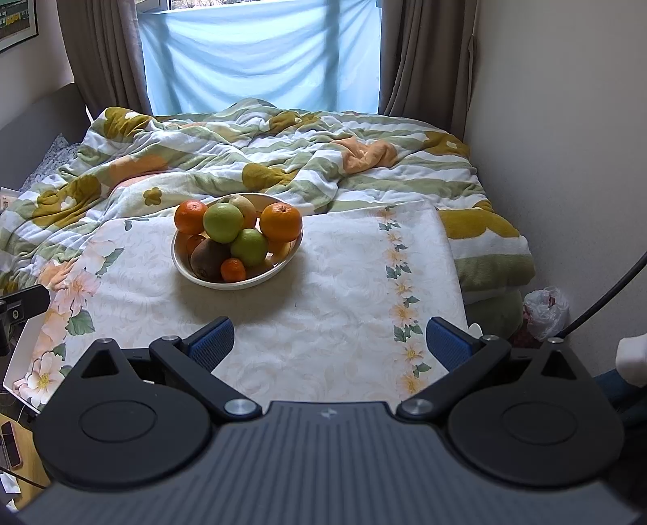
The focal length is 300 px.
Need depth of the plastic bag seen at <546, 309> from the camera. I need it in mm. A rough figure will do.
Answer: From where the picture was taken, the plastic bag seen at <546, 309> is about 650 mm away.
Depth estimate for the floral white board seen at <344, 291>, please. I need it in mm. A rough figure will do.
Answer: Relative to the camera, the floral white board seen at <344, 291> sits at a depth of 396 mm.
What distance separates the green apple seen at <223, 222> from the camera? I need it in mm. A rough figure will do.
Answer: The camera depth at the green apple seen at <223, 222> is 373 mm.
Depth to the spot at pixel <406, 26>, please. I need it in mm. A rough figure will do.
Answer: The spot at pixel <406, 26> lies at roughly 1047 mm from the camera.
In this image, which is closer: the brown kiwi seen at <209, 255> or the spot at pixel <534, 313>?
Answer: The brown kiwi seen at <209, 255> and the spot at pixel <534, 313> differ in depth, and the closer of them is the brown kiwi seen at <209, 255>.
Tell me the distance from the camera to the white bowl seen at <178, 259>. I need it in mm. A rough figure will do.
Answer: The white bowl seen at <178, 259> sits 392 mm from the camera.
